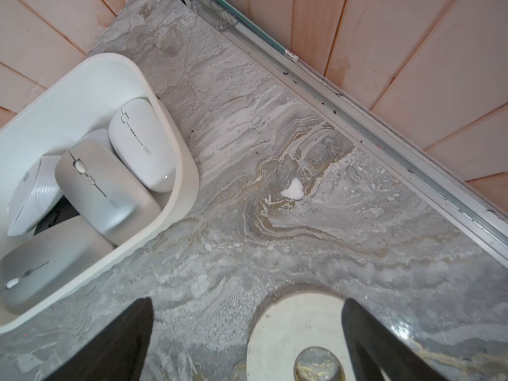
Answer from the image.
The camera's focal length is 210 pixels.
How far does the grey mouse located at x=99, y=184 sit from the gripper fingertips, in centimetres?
Approximately 18.4 centimetres.
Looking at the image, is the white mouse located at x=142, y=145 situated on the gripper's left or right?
Left.
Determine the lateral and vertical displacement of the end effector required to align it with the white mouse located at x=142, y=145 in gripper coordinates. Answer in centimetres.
Left by 10.6 centimetres, up by 2.8 centimetres.
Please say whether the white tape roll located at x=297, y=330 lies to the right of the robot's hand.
Yes.
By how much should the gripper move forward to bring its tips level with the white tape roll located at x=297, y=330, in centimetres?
Approximately 5.4 centimetres.
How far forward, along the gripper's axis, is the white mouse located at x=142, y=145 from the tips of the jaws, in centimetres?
Approximately 14.5 centimetres.
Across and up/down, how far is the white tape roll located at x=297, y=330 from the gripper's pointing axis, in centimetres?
Right by 4.3 centimetres, down by 10.2 centimetres.
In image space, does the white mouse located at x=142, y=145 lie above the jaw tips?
Yes.
